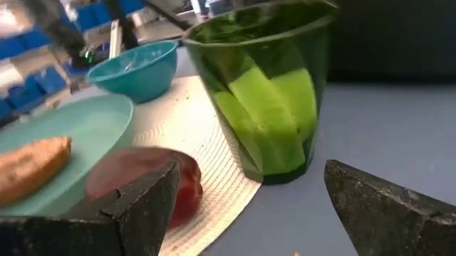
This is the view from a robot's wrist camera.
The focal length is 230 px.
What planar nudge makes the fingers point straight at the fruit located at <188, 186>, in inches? left by 1.5 inches, then down by 1.3 inches
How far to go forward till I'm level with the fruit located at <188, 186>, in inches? 1.3 inches
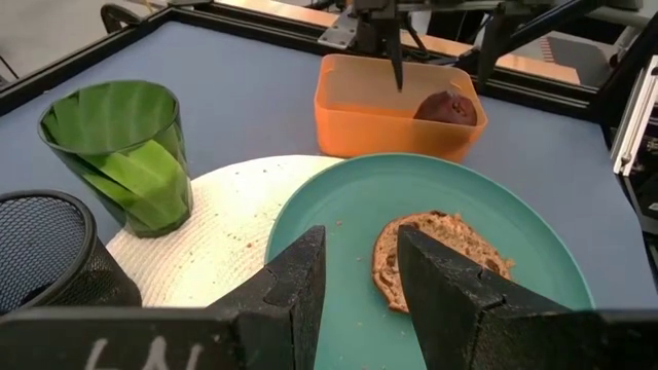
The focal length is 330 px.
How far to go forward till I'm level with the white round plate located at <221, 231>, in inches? 7.3 inches
